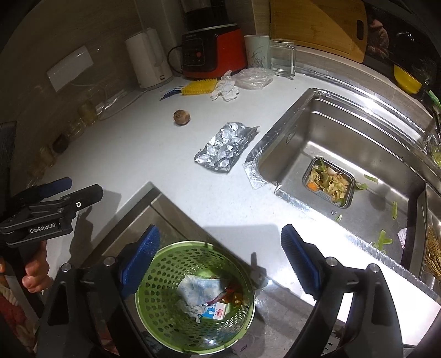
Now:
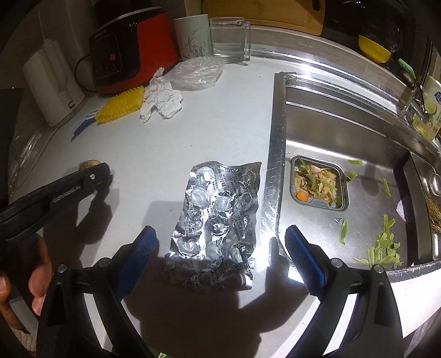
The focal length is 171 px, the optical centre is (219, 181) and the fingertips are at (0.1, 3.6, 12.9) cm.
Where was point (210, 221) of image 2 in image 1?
[227, 144]
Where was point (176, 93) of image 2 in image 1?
[235, 88]
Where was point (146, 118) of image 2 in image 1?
[214, 98]
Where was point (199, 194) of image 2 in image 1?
[227, 132]
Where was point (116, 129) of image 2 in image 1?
[194, 100]
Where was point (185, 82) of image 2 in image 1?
[243, 82]
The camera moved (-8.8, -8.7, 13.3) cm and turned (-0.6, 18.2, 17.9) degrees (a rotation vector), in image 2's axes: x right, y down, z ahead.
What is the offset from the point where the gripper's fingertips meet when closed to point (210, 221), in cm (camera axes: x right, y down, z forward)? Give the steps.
Same point in image 1: (227, 144)
Lens distortion: small
Corrected for the turn = (227, 144) rotated by (0.6, -18.2, -17.9) degrees = (159, 148)
Disparity in y = 148 - 221 = -73 px
Pixels from centre = 148 - 181 = -33 px
Depth = (focal length * move down - pixels from centre * move ahead) / disparity = (171 * (-8.7) - (-33) * 13.3) / (-73) = (-1487.7 - (-438.9)) / (-73) = -1048.8 / (-73) = 14.4 cm
Right of the camera = (x - centre x) * depth / focal length = (210 - 219) * 14.4 / 171 = -0.8 cm
Down from the camera = (y - centre y) * depth / focal length = (221 - 181) * 14.4 / 171 = 3.4 cm
From the fingertips = (right, down, depth) - fingertips = (-0.8, 3.4, 14.4) - (0.1, 3.6, 12.9) = (-0.9, -0.2, 1.5) cm
Between the fingers? maybe
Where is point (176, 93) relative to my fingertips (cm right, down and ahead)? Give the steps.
Same point in image 1: (235, 88)
Lens distortion: too large to triangulate
Estimated depth: about 24.1 cm
Right of the camera: about -7.0 cm
Down from the camera: about -14.2 cm
From the fingertips = (right, down, depth) - fingertips = (-7.0, -14.2, 24.1) - (0.1, 3.6, 12.9) = (-7.1, -17.8, 11.2) cm
Between the fingers? no
